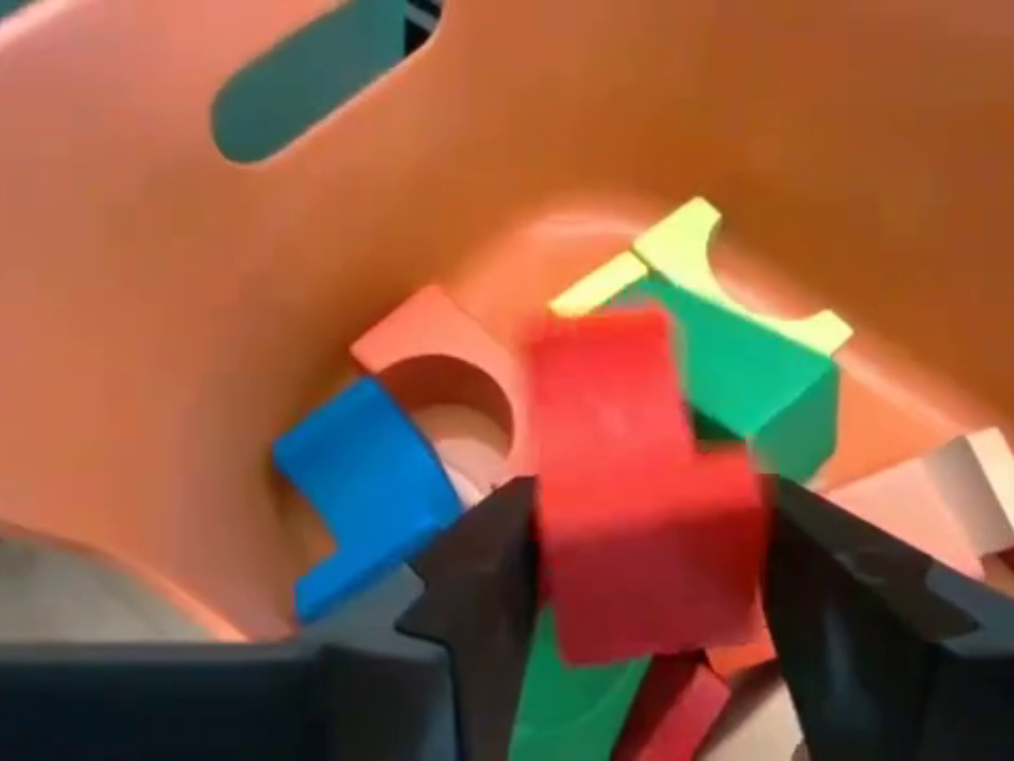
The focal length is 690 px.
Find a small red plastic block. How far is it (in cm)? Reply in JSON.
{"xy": [630, 508], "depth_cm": 8.8}
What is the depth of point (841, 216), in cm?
18.4
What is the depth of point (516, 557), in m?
0.082
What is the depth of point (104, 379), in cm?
10.8
